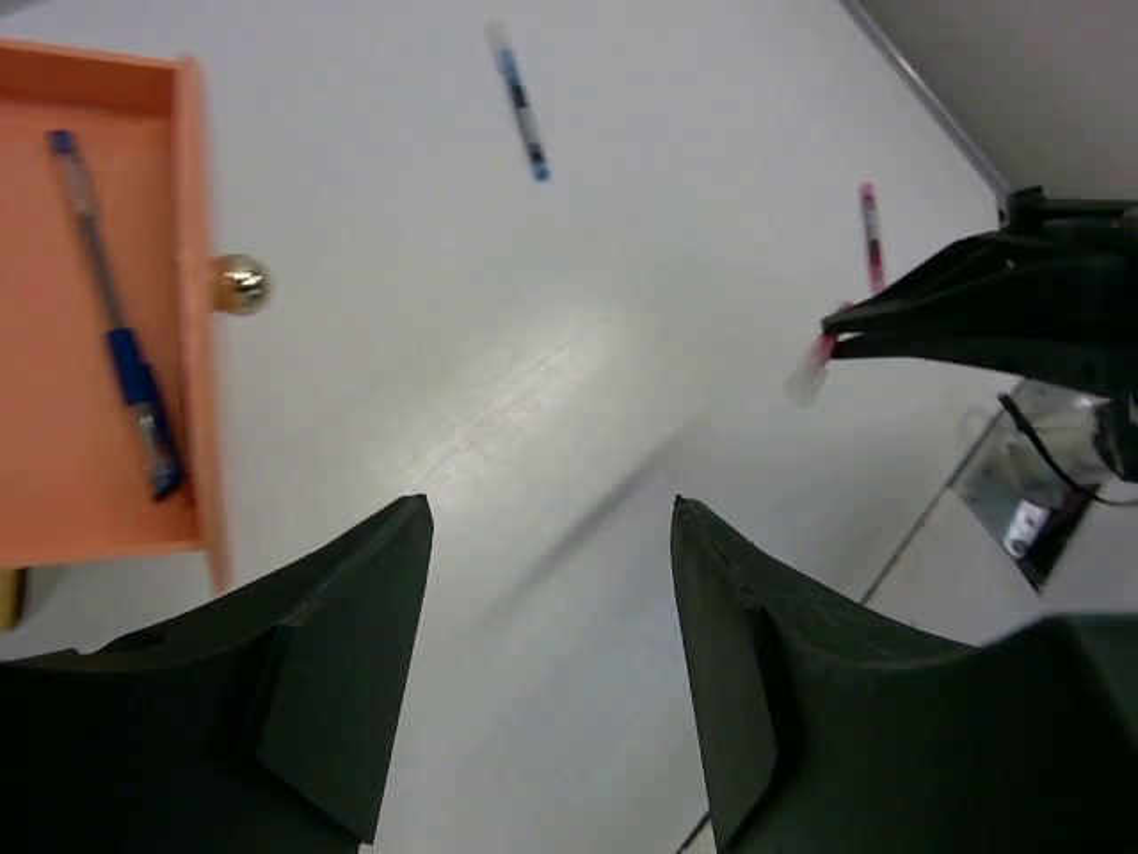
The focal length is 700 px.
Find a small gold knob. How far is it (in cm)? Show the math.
Location: (237, 278)
Edges: (240, 255), (240, 314)
Apparent span = 314 − 255 = 59 px
Real span ≈ 2.2 cm
Depth = focal length × real span / apparent span = 700 × 2.2 / 59 = 26.1 cm
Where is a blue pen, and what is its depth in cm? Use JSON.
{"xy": [116, 321], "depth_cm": 25.8}
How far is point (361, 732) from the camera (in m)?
0.104
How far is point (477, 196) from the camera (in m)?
0.524
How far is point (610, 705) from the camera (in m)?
0.467
